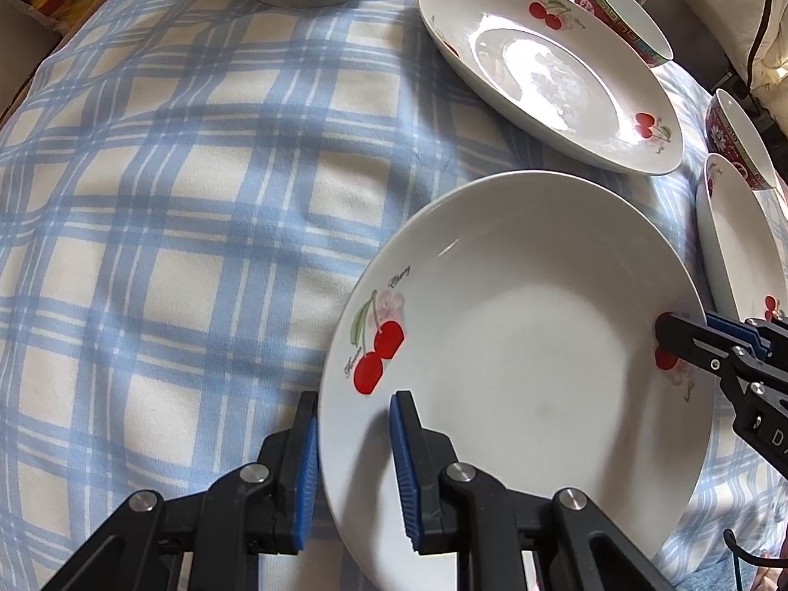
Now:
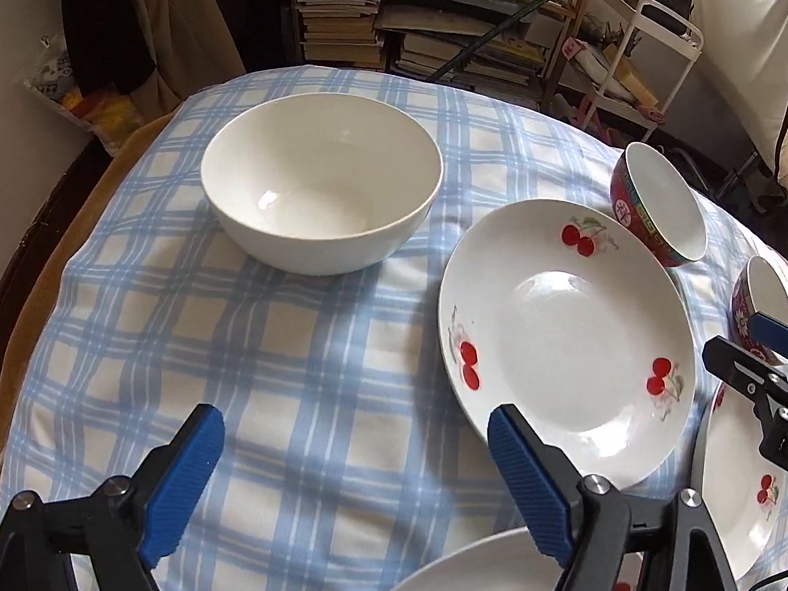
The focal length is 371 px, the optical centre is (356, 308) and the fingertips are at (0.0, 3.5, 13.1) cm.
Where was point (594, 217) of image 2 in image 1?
out of view
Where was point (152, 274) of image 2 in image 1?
[132, 33]
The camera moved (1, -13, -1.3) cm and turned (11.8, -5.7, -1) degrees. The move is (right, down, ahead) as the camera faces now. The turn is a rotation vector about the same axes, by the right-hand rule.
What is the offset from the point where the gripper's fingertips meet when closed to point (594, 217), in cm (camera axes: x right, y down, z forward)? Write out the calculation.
In image 1: out of view, so can't triangulate
Depth by eye ~ 21.6 cm
Right of the camera ~ 16.7 cm
Down from the camera ~ -6.4 cm
Offset = (right, down, depth) - fingertips = (16.7, -6.4, 21.6) - (0.0, 3.5, 13.1) = (16.7, -9.9, 8.5) cm
Would the fingertips close on that exact spot? no
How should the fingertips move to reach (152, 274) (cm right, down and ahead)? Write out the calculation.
In image 1: (132, 33)
Lens distortion: too large to triangulate
Depth by eye ~ 23.0 cm
Right of the camera ~ -14.3 cm
Down from the camera ~ -2.4 cm
Offset = (right, down, depth) - fingertips = (-14.3, -2.4, 23.0) - (0.0, 3.5, 13.1) = (-14.3, -5.9, 9.9) cm
Would the fingertips close on that exact spot? no
